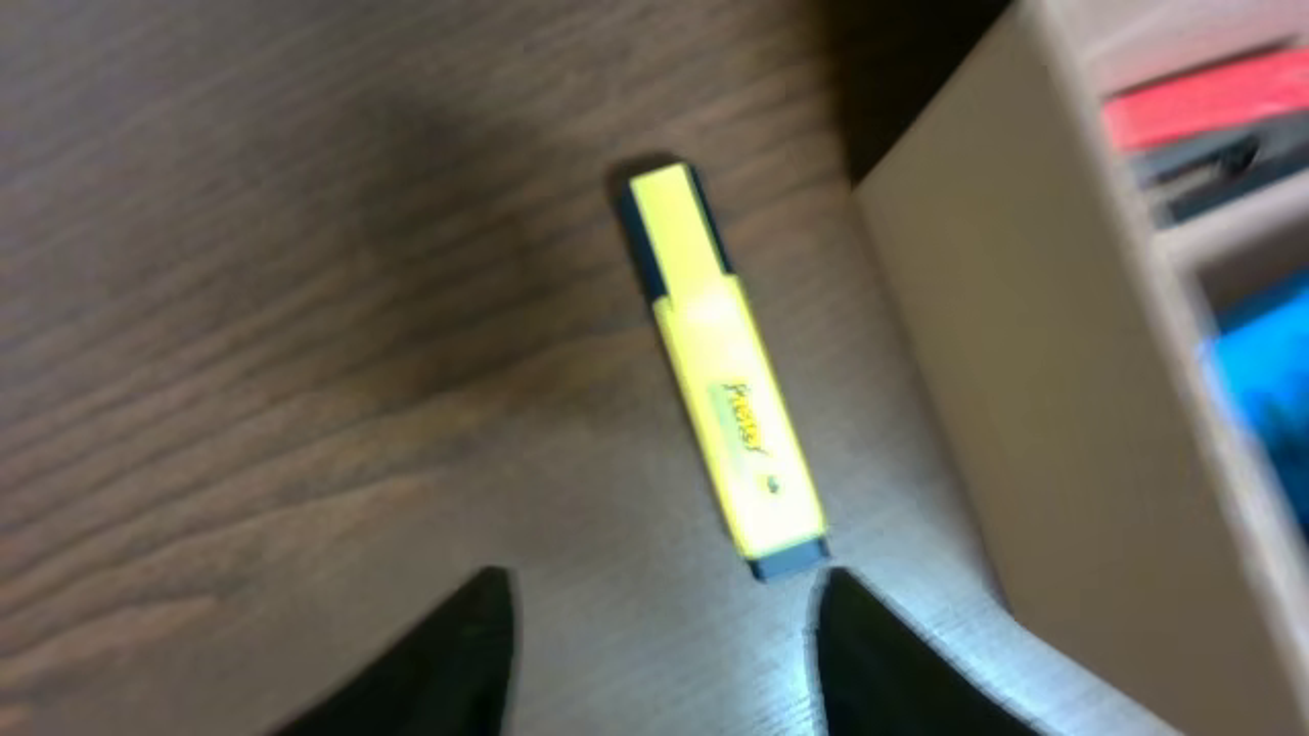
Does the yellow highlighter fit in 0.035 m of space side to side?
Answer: yep
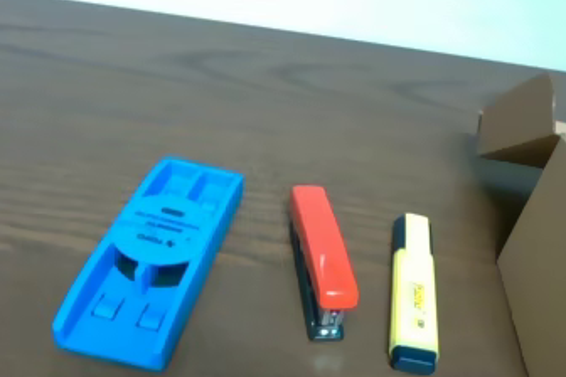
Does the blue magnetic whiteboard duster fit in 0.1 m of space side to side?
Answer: yep
